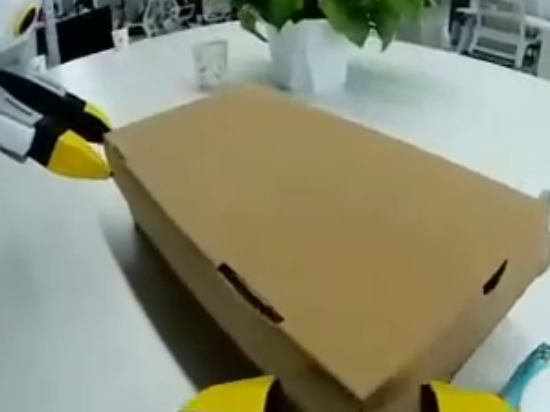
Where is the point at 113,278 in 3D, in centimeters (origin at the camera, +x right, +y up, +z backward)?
(-13.2, -5.7, -29.0)

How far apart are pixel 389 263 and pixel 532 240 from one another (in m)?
0.072

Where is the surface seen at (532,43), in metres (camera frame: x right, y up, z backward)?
(1.960, 1.309, -2.364)

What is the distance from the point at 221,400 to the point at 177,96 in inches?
26.01

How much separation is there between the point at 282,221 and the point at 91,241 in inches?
9.53

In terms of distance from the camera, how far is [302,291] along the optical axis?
134 millimetres

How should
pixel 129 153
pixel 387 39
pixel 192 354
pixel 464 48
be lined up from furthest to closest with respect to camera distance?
pixel 464 48 → pixel 387 39 → pixel 129 153 → pixel 192 354

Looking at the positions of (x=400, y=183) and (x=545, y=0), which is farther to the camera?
(x=545, y=0)

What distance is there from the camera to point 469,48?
9.030ft

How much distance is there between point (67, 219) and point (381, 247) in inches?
13.45

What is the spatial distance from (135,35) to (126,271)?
507.1 centimetres

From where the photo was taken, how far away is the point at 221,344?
0.231 metres

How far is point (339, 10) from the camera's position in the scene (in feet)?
1.643

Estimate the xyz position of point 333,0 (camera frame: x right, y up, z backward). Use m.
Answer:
(0.073, 0.293, -0.497)

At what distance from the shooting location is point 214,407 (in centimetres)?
9.2

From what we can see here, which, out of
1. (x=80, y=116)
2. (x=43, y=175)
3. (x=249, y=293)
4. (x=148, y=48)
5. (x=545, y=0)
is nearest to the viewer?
(x=249, y=293)

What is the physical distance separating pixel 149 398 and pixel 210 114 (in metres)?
0.204

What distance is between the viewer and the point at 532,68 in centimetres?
243.1

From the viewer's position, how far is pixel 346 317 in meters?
0.122

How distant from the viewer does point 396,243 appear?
0.149 metres

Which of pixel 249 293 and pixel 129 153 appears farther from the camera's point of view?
pixel 129 153

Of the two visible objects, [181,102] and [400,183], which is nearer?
[400,183]

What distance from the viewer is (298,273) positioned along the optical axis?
0.143 meters
